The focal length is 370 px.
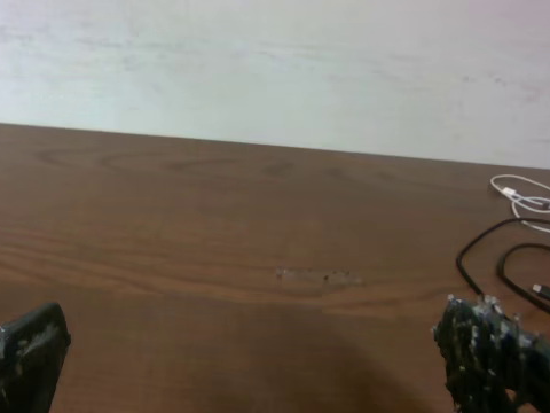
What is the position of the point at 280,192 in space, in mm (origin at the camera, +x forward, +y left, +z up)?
(488, -6, 19)

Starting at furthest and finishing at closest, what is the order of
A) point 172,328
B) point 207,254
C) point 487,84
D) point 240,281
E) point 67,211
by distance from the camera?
point 487,84, point 67,211, point 207,254, point 240,281, point 172,328

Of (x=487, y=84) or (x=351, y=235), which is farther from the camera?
(x=487, y=84)

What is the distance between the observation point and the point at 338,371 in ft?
0.91

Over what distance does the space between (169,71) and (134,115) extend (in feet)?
0.31

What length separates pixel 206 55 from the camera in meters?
0.54

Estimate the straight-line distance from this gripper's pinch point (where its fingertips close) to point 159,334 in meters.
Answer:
0.22

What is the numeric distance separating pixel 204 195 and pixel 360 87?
11.56 inches

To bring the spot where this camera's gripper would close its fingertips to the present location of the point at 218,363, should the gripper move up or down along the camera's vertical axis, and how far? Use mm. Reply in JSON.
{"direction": "down", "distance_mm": 80}

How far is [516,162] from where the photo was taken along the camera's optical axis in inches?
24.99

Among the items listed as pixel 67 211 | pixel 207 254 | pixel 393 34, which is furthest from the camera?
pixel 393 34

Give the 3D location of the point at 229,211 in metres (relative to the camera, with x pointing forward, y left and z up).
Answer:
(0.437, 0.054, -0.006)

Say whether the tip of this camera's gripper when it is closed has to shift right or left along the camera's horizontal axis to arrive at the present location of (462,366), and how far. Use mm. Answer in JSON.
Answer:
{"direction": "right", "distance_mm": 52}

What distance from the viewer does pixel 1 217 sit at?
383 mm

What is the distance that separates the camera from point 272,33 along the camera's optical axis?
53.1cm

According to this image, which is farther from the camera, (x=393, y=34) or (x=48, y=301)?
(x=393, y=34)

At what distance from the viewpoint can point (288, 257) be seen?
378 mm

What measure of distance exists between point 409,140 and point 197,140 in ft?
1.13

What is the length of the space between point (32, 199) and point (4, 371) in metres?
0.43

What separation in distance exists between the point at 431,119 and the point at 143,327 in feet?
1.70

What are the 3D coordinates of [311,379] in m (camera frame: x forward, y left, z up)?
(0.268, -0.025, -0.123)

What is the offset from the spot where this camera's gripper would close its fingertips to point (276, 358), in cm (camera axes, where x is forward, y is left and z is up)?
(18.5, -0.9, -7.9)

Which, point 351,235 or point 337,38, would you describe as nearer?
point 351,235

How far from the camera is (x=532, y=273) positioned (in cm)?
39.7

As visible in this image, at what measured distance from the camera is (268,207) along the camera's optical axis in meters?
0.46

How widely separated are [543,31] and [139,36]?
565mm

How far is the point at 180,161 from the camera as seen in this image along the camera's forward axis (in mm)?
535
